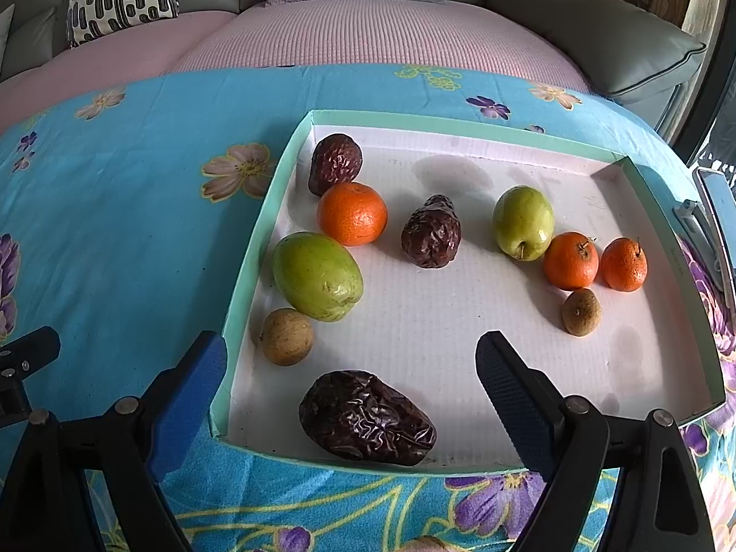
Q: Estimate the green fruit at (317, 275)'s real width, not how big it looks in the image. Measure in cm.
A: 4.7 cm
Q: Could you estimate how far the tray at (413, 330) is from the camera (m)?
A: 0.166 m
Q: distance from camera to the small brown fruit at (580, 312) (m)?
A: 0.151 m
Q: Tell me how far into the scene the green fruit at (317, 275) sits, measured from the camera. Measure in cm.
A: 15.0 cm
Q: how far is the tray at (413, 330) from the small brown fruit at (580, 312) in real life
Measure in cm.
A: 9.4 cm
